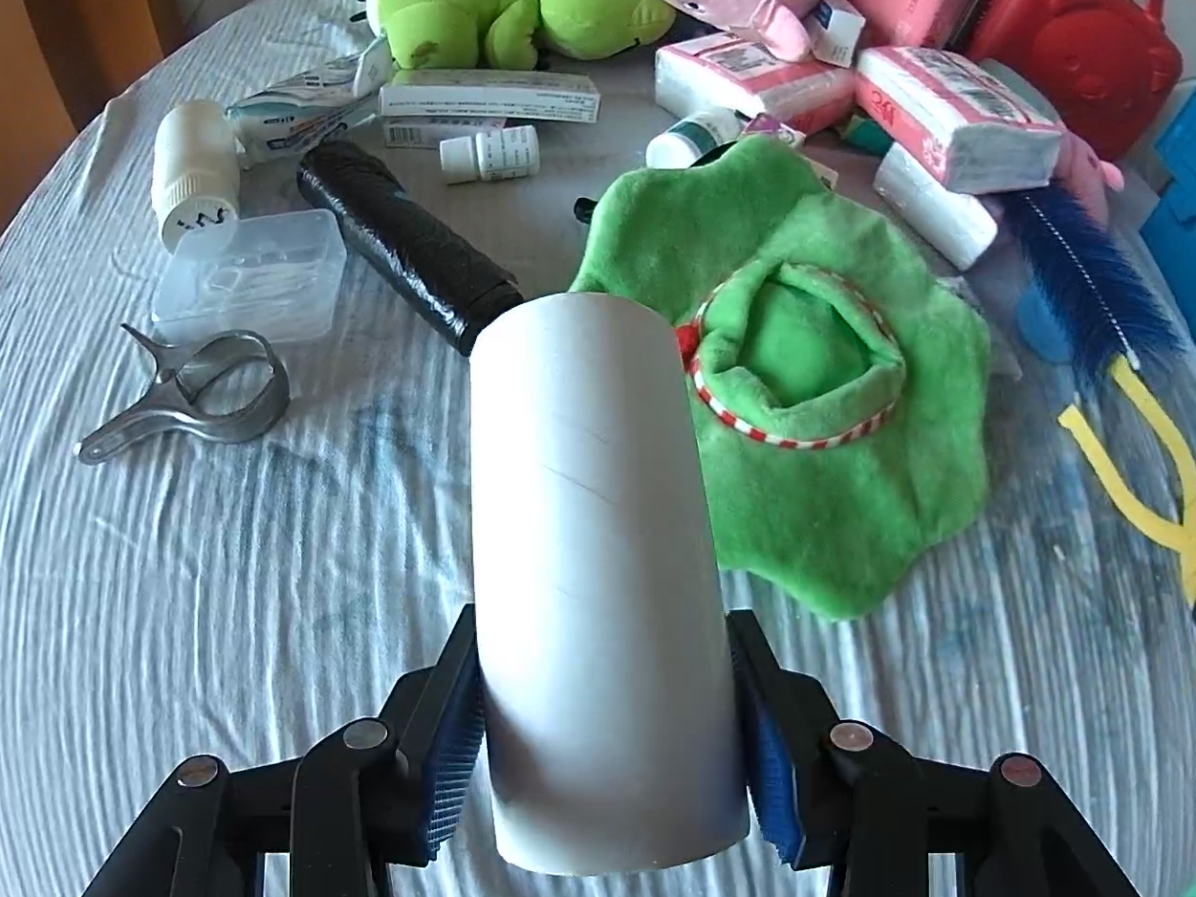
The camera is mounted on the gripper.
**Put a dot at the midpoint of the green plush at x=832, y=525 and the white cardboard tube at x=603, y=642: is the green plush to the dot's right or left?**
right

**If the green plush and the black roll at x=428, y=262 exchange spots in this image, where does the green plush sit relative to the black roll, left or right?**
left

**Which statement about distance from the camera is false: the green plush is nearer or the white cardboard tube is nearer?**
the green plush is nearer

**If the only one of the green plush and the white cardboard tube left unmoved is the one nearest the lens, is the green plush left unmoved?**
no

